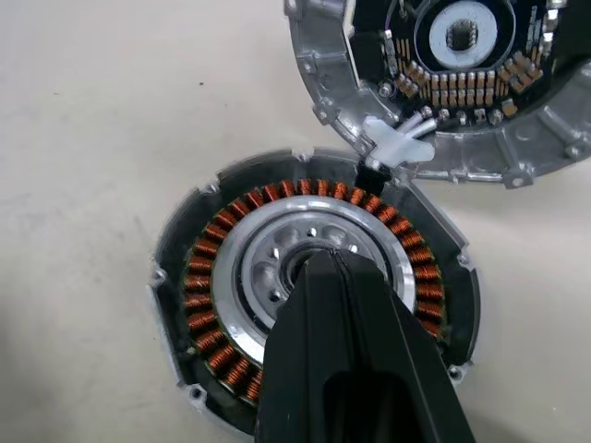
Let me know the depth of the surface at (79, 413).
0.11 m
How far apart, point to point, are the surface at (456, 142) and the surface at (103, 225)?
0.13 m
Which of these is closer to the viewer: the surface at (358, 155) or the surface at (54, 185)?
The surface at (358, 155)
